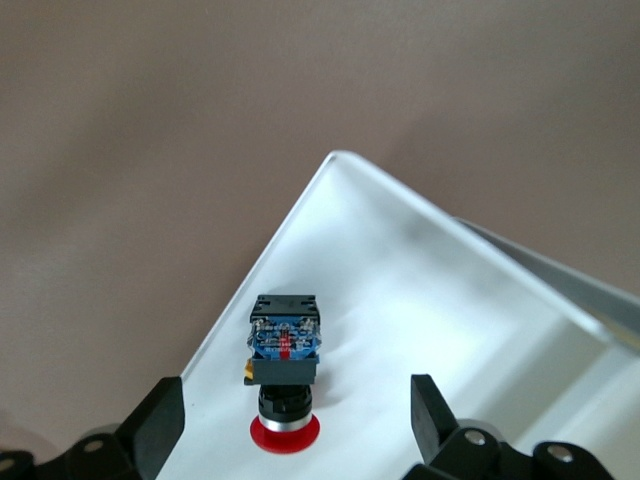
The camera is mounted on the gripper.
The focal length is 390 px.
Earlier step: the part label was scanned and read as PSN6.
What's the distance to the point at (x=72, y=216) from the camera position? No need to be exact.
About 0.35 meters from the camera.

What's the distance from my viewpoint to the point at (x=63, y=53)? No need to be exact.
The point at (x=63, y=53) sits about 0.31 meters away.

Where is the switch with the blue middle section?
In the white tray

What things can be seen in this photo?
A push-button switch, a white tray, a brown surface and two black gripper fingers are in view.

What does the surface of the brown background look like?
It is plain and fairly smooth, with soft shadows and no printed pattern.

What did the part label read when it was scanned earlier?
It read PSN6

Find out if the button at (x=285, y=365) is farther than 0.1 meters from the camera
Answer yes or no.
Yes.

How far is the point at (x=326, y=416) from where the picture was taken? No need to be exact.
About 0.24 meters.

